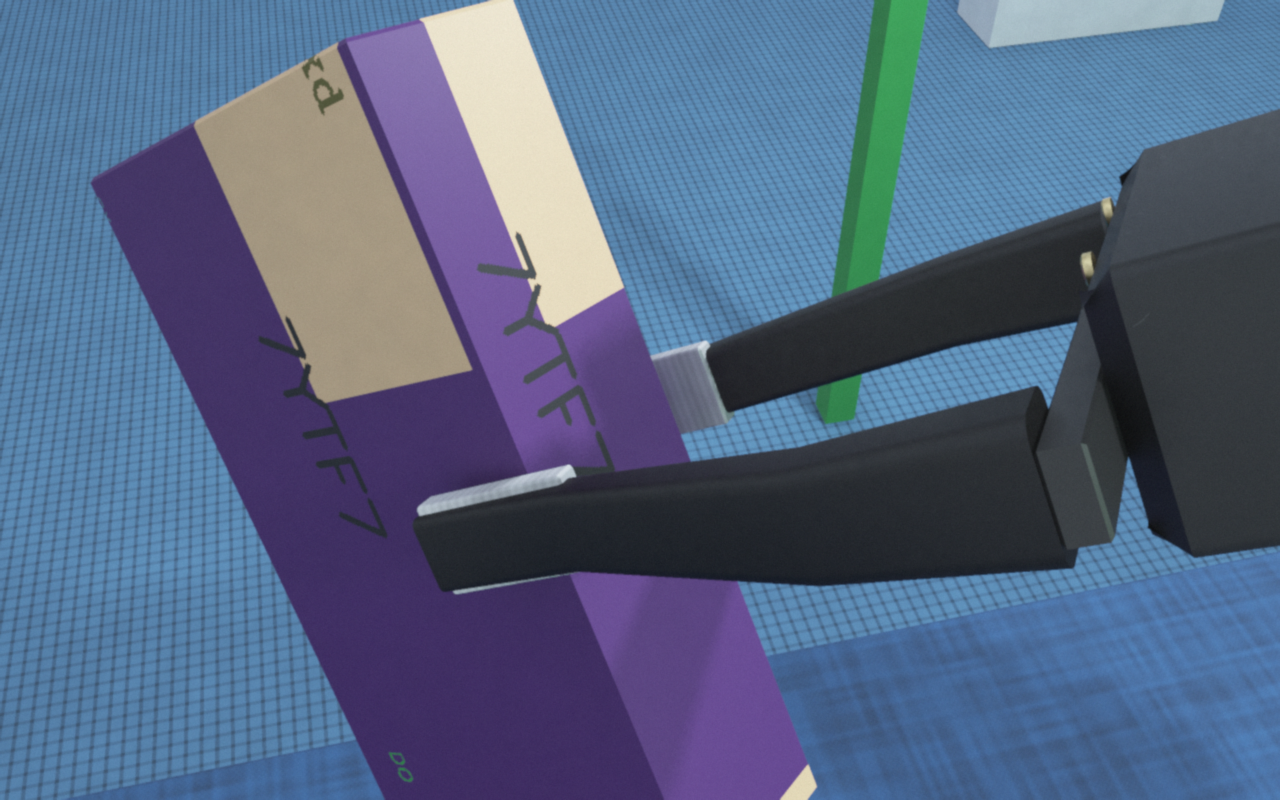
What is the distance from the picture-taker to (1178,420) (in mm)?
154

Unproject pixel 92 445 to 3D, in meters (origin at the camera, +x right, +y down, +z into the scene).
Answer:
(-0.747, 0.062, 1.707)

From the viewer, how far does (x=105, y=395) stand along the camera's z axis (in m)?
1.778

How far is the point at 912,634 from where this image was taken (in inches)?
19.68

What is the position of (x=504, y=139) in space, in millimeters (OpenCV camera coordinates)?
(-23, -45, 216)

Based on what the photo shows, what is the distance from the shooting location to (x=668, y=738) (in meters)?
0.227

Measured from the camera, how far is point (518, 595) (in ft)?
0.739

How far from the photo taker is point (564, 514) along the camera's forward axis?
196 millimetres

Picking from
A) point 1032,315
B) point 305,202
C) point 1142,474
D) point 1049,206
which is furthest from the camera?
point 1049,206

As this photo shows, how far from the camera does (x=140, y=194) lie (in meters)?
0.244

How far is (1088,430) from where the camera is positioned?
0.473 ft

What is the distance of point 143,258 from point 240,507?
4.751 ft

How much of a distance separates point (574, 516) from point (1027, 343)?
1781mm

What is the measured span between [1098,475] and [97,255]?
6.885 ft

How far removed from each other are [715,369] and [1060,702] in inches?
11.45

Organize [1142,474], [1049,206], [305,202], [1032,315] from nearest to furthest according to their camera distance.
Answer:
[1142,474] → [305,202] → [1032,315] → [1049,206]

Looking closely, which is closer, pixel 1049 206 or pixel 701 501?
pixel 701 501

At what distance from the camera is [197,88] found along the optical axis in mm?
2387

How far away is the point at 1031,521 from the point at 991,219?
80.74 inches

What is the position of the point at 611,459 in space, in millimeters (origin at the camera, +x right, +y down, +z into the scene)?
(-5, 11, 226)

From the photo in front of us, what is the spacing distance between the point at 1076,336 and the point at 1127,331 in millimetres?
25

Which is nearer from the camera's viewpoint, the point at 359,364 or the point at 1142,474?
the point at 1142,474
